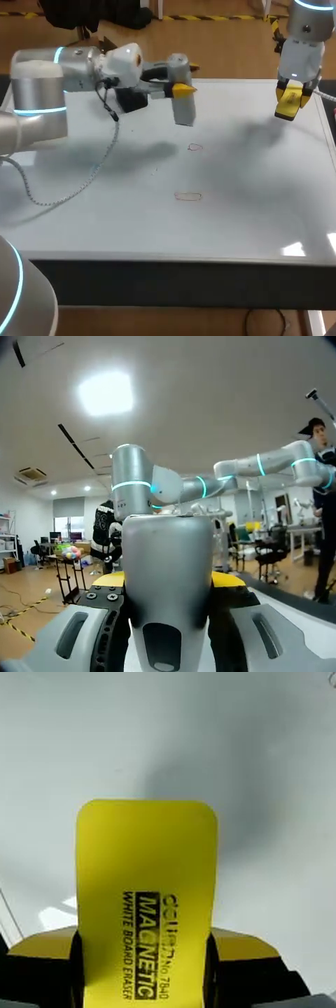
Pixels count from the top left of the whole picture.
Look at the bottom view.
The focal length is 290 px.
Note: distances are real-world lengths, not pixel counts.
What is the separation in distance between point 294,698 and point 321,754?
50 millimetres

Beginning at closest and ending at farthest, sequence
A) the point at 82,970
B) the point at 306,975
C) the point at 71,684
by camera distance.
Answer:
the point at 82,970, the point at 71,684, the point at 306,975

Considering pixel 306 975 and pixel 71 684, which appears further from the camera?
pixel 306 975

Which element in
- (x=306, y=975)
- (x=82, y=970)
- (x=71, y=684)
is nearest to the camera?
(x=82, y=970)

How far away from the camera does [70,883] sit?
0.193 meters

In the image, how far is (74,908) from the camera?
7.64 inches

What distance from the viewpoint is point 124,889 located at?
0.090 m

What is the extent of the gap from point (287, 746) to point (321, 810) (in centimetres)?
5.6

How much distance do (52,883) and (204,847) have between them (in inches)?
5.54

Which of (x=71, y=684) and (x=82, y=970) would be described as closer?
(x=82, y=970)

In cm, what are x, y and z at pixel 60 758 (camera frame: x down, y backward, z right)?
(-5.7, -18.9, -7.6)

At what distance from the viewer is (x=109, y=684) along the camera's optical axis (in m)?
0.189

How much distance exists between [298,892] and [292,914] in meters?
0.017

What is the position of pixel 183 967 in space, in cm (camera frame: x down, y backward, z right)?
(4.4, -9.3, 0.6)

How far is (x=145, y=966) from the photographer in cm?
9.2

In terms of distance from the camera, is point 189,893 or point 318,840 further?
point 318,840

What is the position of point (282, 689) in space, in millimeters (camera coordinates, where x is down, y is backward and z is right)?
(-118, -197, 95)

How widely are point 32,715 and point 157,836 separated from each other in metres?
0.166

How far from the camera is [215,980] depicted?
0.252 ft

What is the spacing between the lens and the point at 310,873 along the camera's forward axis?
0.203m

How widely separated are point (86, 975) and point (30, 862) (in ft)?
0.413

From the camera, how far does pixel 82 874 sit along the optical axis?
0.089 meters

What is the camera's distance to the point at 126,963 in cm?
9.2
